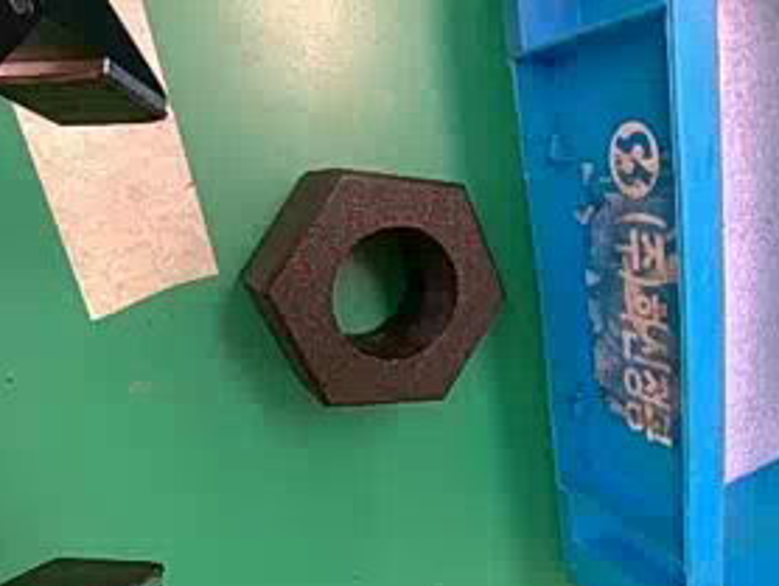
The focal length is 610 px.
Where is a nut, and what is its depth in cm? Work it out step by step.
Location: (399, 363)
Edge pixels: (247, 288), (500, 288)
Size in pixels = 500 - 247 = 253 px
Real size: about 9.7 cm
Depth = focal length * real size / size in pixels = 610 * 9.7 / 253 = 23.4 cm
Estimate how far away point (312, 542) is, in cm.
28.8
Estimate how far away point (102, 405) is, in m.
0.234
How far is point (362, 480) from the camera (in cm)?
29.3
